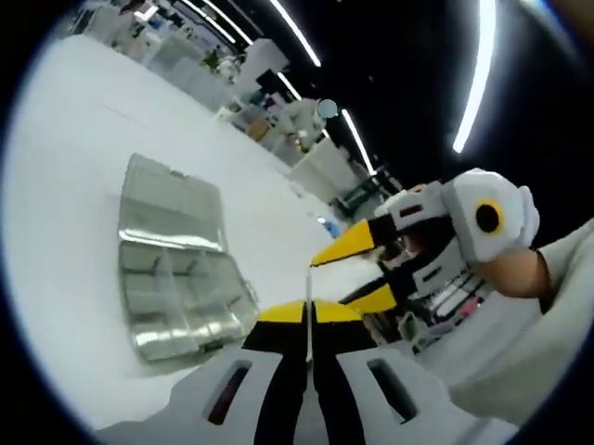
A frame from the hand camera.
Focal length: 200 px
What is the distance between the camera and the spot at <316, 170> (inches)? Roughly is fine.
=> approximately 53in
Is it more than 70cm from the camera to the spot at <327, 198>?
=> yes
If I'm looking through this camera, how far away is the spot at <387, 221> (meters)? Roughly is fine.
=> approximately 0.14m
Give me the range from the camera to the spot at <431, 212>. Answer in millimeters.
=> approximately 145mm
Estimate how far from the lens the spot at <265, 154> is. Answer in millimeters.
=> approximately 1284mm
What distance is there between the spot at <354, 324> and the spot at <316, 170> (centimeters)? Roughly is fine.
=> approximately 132cm
